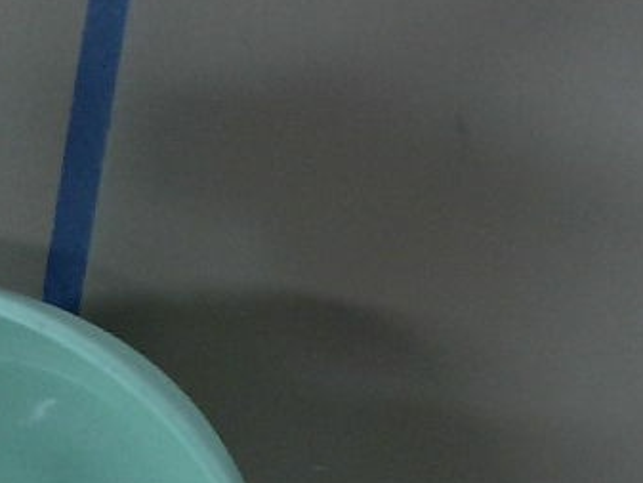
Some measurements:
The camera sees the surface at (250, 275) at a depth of 9 in.
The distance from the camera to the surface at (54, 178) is 9 in.
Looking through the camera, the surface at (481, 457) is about 9 in away.
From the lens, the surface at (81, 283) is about 9 in away.
